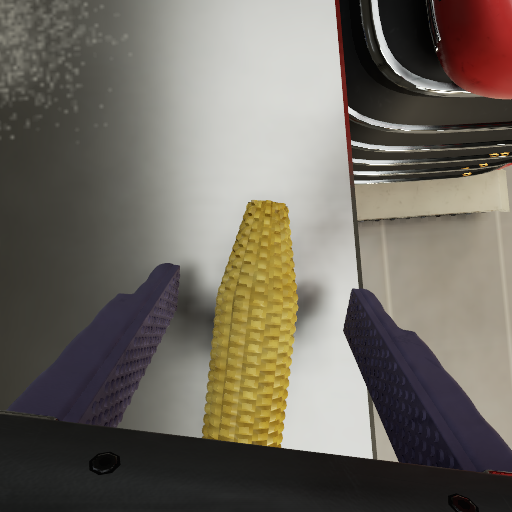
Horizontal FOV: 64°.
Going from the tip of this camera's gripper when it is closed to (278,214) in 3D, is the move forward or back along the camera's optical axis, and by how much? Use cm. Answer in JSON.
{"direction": "forward", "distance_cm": 2.1}

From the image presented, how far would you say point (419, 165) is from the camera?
809 mm

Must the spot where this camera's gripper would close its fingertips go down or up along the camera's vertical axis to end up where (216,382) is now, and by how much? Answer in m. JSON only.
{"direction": "down", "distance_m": 0.046}

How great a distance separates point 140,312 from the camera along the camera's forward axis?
0.146m

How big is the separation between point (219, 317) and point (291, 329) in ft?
0.132

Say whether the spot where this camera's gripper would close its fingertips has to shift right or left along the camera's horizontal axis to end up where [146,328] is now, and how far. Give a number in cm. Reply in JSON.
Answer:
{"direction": "left", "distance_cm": 4.2}

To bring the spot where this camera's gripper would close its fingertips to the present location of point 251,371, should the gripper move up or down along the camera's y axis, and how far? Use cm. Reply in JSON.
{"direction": "down", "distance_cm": 3.8}

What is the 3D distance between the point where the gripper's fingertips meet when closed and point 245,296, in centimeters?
1.3

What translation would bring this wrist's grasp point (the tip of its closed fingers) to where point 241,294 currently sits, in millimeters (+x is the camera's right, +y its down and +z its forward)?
(-11, -1, 9)

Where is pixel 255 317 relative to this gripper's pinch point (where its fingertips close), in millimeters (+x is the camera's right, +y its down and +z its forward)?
(-4, 11, 8)

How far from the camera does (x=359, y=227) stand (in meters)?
1.157

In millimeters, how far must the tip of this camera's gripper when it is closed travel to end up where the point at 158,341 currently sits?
60

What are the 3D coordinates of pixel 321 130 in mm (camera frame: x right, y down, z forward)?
(42, -81, 265)

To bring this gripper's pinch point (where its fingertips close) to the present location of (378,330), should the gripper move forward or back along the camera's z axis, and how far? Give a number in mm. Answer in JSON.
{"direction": "back", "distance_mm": 48}

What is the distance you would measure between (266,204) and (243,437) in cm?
12.4

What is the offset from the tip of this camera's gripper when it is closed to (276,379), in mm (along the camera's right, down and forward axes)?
(7, 44, 12)

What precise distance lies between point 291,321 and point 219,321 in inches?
1.56

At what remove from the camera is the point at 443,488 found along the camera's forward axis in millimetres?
70

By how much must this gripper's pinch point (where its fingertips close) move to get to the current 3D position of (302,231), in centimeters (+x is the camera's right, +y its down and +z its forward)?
(2.6, -3.7, 5.5)

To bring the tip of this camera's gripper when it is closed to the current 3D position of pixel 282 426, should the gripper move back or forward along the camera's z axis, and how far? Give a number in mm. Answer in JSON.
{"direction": "forward", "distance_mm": 20}
